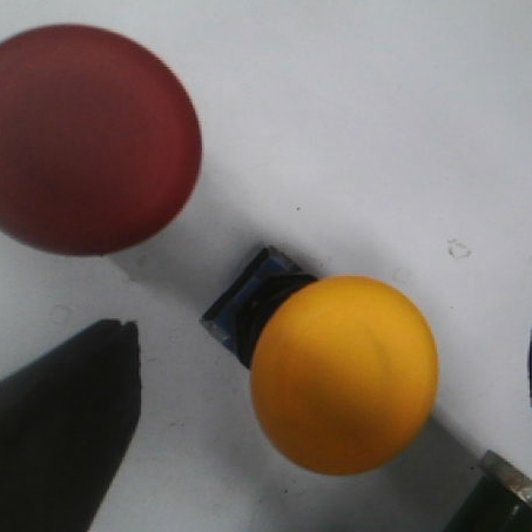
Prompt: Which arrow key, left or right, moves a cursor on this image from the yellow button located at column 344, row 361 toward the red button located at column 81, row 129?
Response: Left

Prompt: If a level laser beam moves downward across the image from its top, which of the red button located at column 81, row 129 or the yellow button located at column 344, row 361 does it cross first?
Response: The red button

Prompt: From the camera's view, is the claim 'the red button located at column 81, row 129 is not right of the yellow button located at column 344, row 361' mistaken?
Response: No

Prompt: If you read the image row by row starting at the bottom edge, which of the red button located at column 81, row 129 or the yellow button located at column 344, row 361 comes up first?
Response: The yellow button

